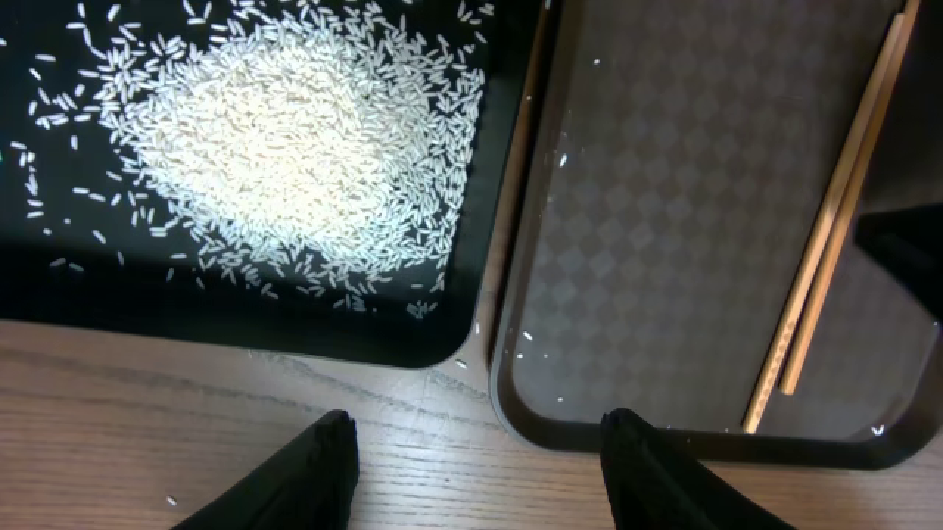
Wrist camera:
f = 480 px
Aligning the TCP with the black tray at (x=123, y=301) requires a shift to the left.
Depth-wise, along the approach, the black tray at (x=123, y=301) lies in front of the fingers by 4.4 inches.
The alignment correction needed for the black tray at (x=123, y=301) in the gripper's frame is 6.2 inches left and 1.4 inches down.
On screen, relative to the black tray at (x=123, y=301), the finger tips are lower.
